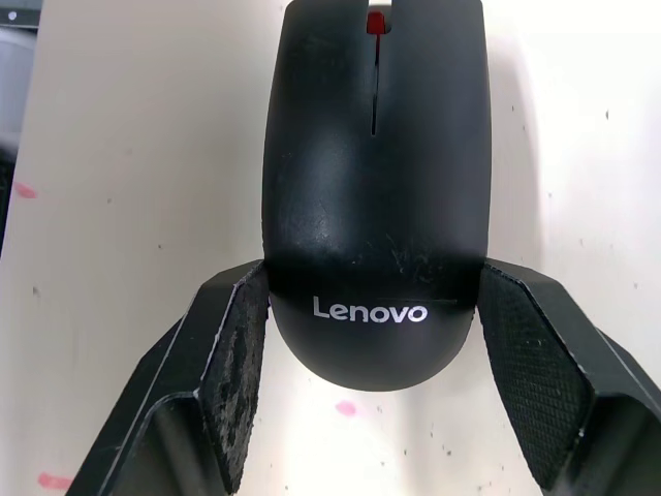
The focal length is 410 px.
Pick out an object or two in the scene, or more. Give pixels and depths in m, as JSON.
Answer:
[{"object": "glossy black mouse cover", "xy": [375, 156], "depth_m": 0.092}]

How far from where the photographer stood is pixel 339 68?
9.6 centimetres

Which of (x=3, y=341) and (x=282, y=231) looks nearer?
(x=282, y=231)

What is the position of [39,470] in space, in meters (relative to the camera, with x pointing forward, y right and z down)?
(0.123, -0.090, 0.069)

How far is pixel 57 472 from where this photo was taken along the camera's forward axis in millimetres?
122

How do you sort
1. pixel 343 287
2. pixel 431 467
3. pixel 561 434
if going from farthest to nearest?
pixel 431 467
pixel 343 287
pixel 561 434

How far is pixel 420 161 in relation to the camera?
9.1 centimetres

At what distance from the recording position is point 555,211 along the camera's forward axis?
118 mm

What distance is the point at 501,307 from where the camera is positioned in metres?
0.087

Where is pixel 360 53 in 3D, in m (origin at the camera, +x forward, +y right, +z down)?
(0.095, 0.007, -0.045)

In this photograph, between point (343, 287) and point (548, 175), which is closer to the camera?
point (343, 287)

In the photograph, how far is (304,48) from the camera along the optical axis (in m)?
0.101

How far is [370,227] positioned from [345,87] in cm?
3.4

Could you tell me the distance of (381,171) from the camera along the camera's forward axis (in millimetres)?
91

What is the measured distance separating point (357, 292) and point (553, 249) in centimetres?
6.4

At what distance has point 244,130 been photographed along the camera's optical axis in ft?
0.417

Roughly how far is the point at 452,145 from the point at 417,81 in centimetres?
1.7
